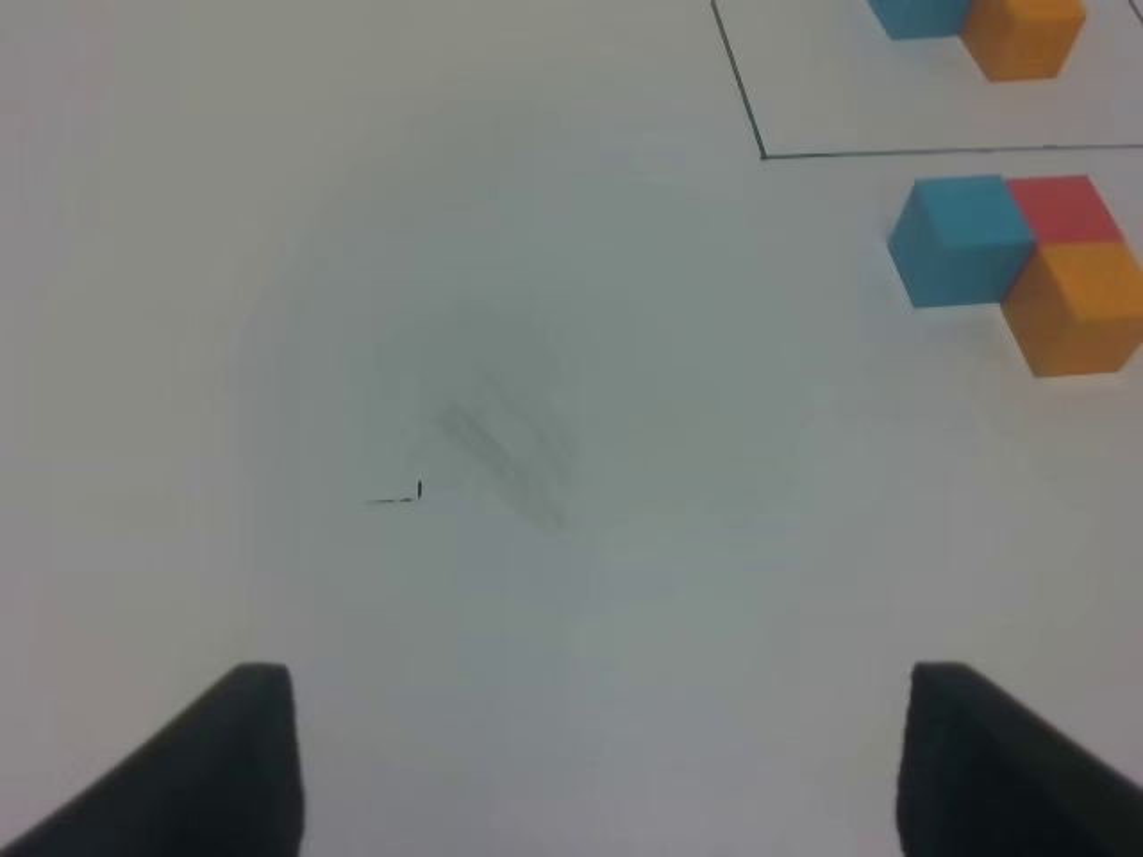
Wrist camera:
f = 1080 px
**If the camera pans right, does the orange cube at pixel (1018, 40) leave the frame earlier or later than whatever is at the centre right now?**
later

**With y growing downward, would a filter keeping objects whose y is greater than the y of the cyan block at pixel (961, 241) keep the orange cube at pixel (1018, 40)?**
no

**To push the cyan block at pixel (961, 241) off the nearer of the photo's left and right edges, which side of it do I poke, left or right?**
left

